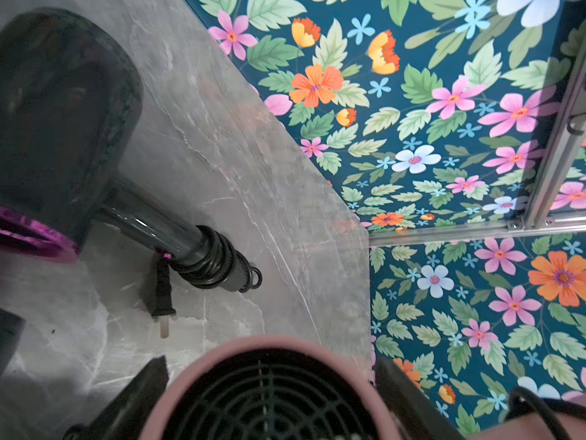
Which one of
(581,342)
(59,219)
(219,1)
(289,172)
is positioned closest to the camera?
(59,219)

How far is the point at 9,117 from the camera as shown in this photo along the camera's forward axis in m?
0.108

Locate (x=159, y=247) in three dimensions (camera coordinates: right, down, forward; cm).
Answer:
(-10.3, 2.0, 20.3)

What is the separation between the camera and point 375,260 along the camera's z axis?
35.90 inches

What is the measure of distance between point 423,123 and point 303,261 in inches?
11.80

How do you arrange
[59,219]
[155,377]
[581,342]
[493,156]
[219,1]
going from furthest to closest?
[581,342] > [493,156] > [219,1] > [59,219] > [155,377]

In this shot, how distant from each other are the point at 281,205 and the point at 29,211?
1.101 ft

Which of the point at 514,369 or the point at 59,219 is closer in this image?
the point at 59,219

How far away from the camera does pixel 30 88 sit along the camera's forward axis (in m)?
0.115

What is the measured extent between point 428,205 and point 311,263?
1.269 ft

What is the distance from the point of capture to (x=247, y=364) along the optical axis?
0.243ft

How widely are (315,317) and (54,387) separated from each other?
0.391m

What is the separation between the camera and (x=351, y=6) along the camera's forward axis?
12.62 inches

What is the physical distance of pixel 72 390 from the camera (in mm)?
170

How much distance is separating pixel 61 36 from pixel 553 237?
3.178 feet

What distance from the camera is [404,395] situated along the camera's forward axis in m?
0.073

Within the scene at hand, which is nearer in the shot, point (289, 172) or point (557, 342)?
point (289, 172)

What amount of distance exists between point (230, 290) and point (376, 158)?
40.5 cm

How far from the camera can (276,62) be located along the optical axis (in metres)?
0.382

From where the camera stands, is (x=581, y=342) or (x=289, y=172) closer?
(x=289, y=172)

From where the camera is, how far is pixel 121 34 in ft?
0.747

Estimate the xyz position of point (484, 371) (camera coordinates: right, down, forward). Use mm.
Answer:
(463, 343, 698)

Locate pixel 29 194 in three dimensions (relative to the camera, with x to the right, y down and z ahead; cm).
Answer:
(-11.3, -1.0, 11.0)
